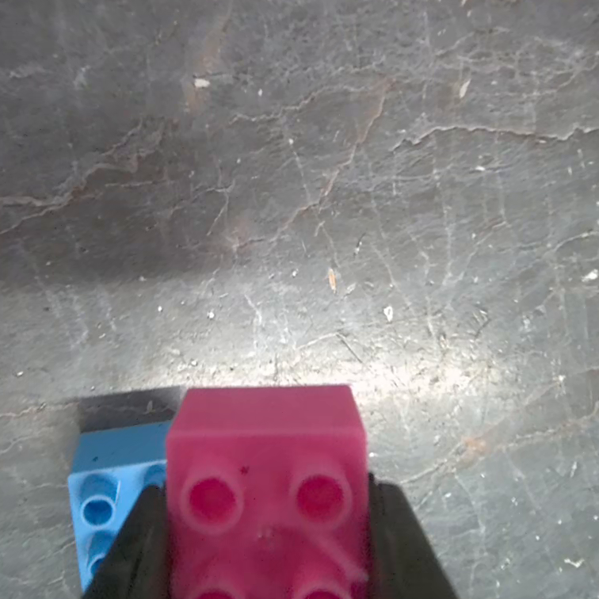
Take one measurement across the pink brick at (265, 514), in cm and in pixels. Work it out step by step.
Real span ~ 3.1 cm
Opposite edges: (170, 516), (366, 513)
Span in pixels = sqrt((366 - 170)**2 + (516 - 513)**2) = 196 px
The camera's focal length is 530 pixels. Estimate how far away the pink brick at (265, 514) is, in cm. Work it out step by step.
Distance from the camera = focal length * real span / span in pixels = 530 * 3.1 / 196 = 8.4 cm
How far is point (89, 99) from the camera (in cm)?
14.0
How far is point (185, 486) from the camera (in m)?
0.08
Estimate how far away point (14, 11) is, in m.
0.13
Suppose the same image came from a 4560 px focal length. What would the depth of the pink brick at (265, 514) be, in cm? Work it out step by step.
Distance from the camera = focal length * real span / span in pixels = 4560 * 3.1 / 196 = 72.1 cm
